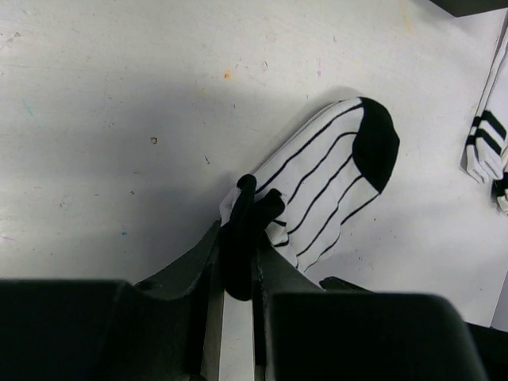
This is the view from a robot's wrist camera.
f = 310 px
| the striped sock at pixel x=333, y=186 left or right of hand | Right |
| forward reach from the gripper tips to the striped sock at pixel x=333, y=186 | 0.042 m |
